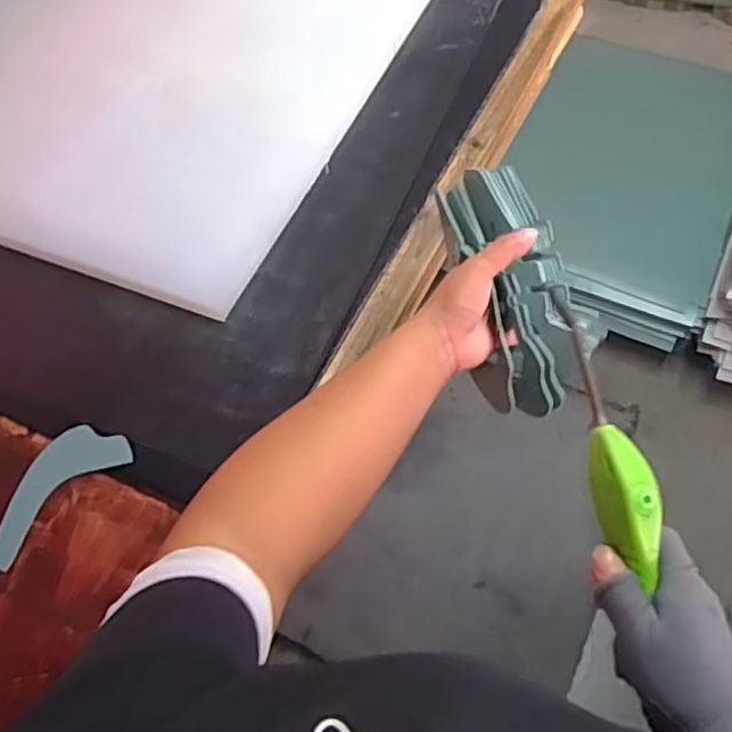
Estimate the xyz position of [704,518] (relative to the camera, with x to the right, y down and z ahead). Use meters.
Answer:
(0.724, 0.324, 1.519)

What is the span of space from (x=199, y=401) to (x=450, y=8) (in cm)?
63.1

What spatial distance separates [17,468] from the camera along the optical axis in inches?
23.82

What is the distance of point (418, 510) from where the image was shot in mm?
1512

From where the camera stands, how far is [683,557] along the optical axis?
1.350 ft

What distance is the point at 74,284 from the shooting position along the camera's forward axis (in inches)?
27.27

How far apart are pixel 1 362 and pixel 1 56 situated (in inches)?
13.82

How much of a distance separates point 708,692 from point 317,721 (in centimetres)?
21.2

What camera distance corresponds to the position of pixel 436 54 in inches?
33.95

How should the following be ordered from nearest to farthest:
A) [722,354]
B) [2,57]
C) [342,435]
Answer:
1. [342,435]
2. [2,57]
3. [722,354]

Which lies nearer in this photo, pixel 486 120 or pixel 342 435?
pixel 342 435

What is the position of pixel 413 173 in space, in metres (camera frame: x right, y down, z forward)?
(0.052, -0.205, 0.752)

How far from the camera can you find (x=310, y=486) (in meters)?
0.433

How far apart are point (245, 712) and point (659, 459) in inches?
56.58

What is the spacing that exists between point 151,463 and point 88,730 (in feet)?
1.143

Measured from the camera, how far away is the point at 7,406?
640 mm

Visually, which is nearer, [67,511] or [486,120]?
[67,511]

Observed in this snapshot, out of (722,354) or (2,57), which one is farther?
(722,354)

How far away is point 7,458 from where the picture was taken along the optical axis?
0.608m

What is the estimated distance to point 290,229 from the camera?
0.725 meters

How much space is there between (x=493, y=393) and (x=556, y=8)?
0.591 meters

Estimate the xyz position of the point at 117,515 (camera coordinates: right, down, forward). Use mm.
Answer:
(-192, 115, 589)

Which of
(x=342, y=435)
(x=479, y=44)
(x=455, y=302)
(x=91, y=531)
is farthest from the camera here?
(x=479, y=44)
